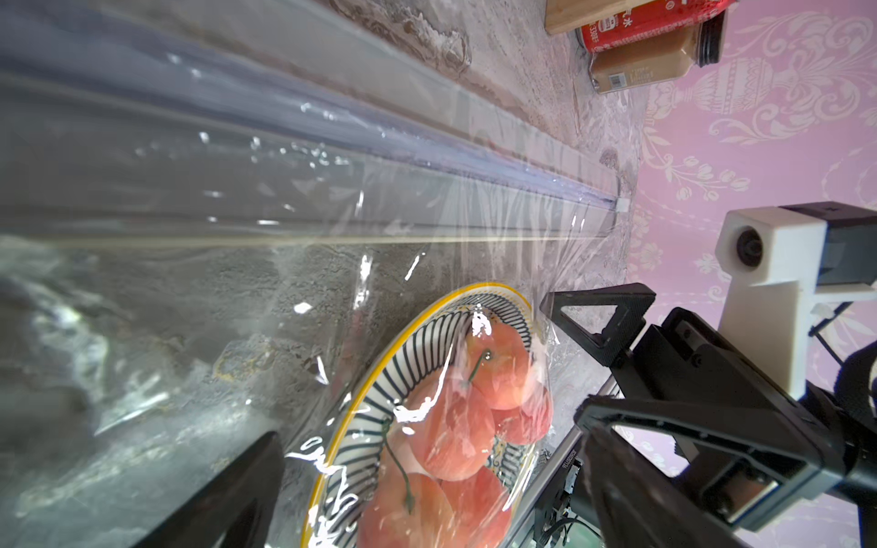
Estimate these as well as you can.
Where, right or left, would the plastic wrap @ (275,255) be in a top-bottom flipped copy of the picture?
1) right
2) left
Answer: 2) left
Suppose a robot drags the plastic wrap @ (275,255) a little to the right. Relative to the image, is that away from the centre or toward the centre?
1) away from the centre
2) toward the centre
Answer: 2) toward the centre
